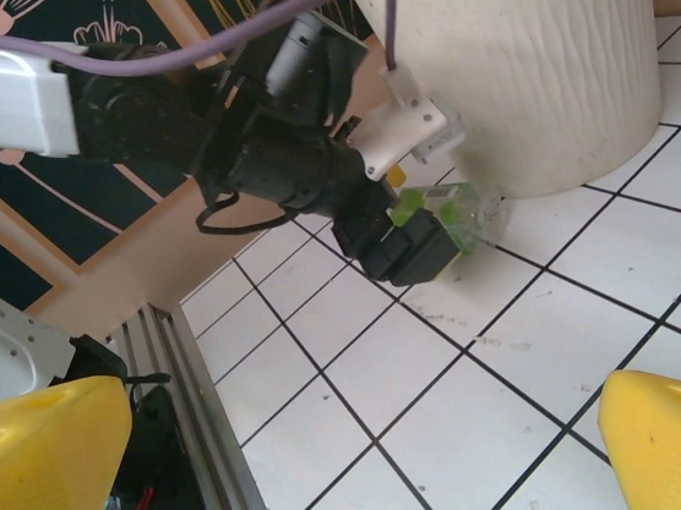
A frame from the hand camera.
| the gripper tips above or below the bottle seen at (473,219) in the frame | below |
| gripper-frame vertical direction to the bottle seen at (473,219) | down |
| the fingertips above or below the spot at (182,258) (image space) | below |
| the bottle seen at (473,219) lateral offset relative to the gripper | right 10.7 cm |
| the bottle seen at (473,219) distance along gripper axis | 32.8 cm |
